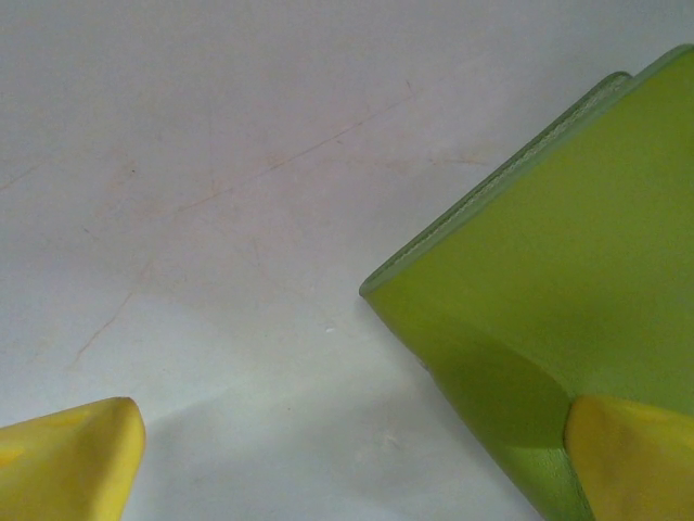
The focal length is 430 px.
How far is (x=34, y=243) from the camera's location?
0.372 feet

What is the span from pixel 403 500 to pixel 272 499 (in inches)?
1.41

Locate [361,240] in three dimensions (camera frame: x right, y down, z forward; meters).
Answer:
(0.003, -0.005, 0.104)

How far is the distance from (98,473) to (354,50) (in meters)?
0.104

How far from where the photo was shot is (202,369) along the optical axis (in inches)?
4.45

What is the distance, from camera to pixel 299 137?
0.337 ft

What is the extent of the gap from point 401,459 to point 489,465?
22 millimetres

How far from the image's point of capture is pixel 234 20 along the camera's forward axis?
0.330 feet

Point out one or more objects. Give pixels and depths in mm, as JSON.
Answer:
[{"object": "card holder", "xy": [564, 272], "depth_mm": 85}]

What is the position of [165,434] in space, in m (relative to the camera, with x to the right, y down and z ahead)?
(-0.050, 0.048, 0.117)

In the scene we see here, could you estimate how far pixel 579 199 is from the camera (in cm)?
8.3

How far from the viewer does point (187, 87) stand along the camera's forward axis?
0.104m

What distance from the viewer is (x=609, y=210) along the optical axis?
0.083 meters

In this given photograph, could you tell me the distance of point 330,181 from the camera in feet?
0.339

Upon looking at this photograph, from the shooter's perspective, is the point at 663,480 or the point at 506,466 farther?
the point at 506,466

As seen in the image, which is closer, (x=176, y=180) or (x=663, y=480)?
(x=663, y=480)

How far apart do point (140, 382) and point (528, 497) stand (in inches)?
4.01
